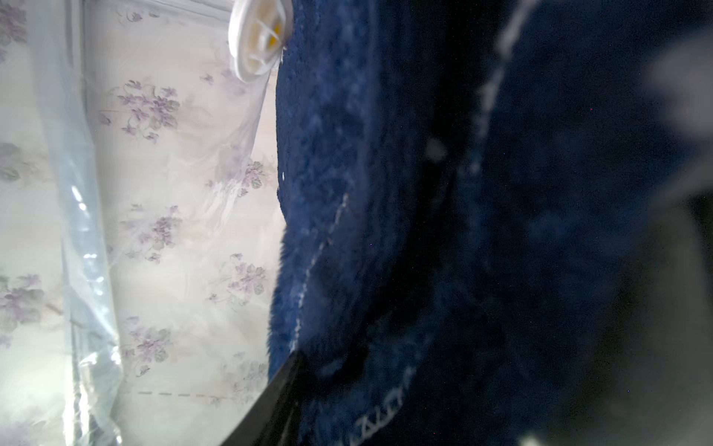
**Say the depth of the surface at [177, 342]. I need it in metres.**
approximately 0.517 m

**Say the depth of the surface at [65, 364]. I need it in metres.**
approximately 0.442 m

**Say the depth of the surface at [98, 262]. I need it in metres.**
approximately 0.464 m

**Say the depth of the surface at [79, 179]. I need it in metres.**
approximately 0.447 m

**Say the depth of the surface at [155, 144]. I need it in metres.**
approximately 0.507 m

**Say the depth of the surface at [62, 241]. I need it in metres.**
approximately 0.442 m

